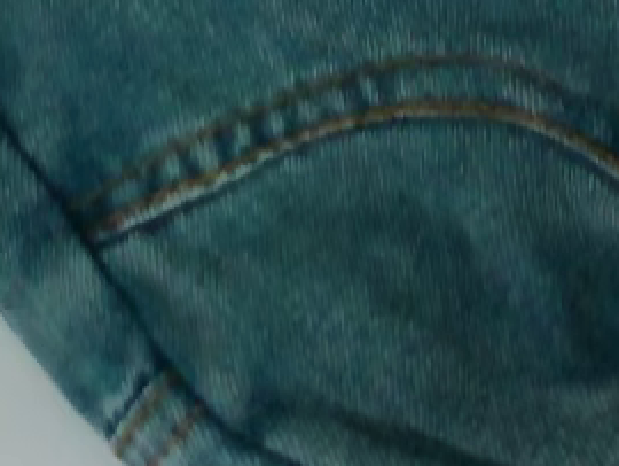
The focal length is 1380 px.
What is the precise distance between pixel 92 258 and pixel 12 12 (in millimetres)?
43

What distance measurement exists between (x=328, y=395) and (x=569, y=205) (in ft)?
0.156

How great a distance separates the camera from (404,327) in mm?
218

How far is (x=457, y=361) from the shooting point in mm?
217

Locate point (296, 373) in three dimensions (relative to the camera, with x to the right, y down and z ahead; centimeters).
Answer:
(-0.2, 2.2, 22.1)

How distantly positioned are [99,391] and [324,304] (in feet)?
0.130

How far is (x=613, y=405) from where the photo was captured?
0.704 feet

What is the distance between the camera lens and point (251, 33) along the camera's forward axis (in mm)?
222

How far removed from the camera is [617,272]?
0.214 metres

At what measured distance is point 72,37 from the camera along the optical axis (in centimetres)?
22.7

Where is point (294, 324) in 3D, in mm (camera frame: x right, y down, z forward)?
(-2, 15, 221)

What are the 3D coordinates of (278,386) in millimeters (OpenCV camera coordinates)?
(-5, 24, 222)

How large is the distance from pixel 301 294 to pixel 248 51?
0.131 ft

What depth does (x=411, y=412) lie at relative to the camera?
0.717ft

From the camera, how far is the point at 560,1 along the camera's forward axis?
0.709ft

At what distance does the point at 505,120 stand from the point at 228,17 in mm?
47

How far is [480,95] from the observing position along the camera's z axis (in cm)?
21.8
